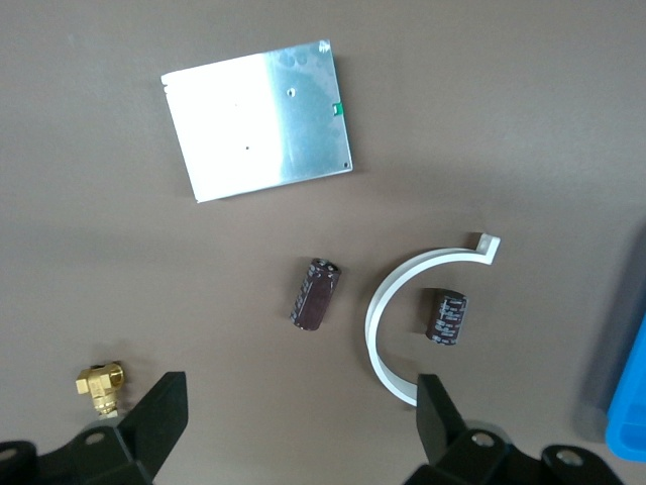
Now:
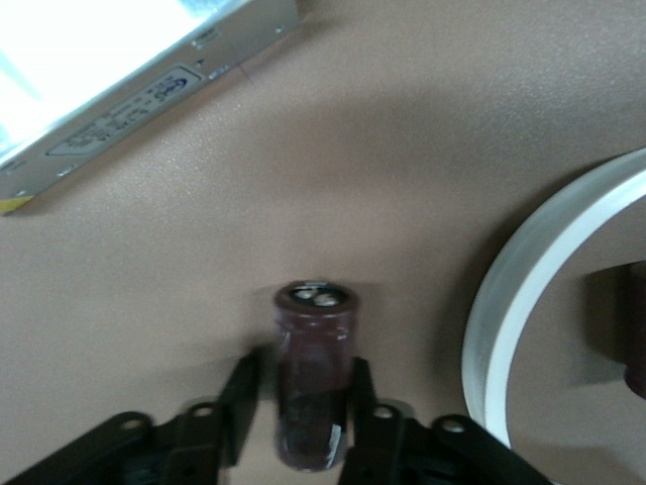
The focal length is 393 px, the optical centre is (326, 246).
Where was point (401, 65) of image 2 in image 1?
[379, 193]
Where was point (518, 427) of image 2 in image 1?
[382, 342]
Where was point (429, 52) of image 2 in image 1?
[390, 192]
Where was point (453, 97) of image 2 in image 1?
[394, 210]
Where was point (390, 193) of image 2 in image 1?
[361, 236]
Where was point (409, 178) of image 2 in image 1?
[370, 233]
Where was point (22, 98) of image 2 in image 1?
[263, 177]
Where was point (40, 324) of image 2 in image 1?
[207, 243]
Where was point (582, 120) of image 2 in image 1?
[435, 232]
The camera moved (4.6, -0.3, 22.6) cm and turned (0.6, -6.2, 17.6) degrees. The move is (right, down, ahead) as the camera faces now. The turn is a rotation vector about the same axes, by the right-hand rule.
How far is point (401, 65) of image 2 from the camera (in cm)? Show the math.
In image 1: (379, 193)
Lens distortion: small
Corrected for the turn = (379, 193) rotated by (-0.6, 6.2, -17.6) degrees = (404, 176)
Shift in y = 176 - 65 = 111 px
Pixels from centre = 176 - 246 = -70 px
Depth = (focal length * move down - pixels from centre * move ahead) / shift = (393 * (-0.3) - (-70) * 22.6) / 111 = (-117.9 - (-1582)) / 111 = 1464.1 / 111 = 13.2 cm
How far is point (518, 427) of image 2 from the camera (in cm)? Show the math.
In image 1: (382, 342)
Lens distortion: small
Corrected for the turn = (382, 342) rotated by (-0.6, 6.2, -17.6) degrees = (454, 320)
Shift in y = 320 - 427 = -107 px
Pixels from centre = 320 - 246 = 74 px
Depth = (focal length * move down - pixels from centre * move ahead) / shift = (393 * (-0.3) - 74 * 22.6) / (-107) = (-117.9 - 1672.4) / (-107) = -1790.3 / (-107) = 16.7 cm
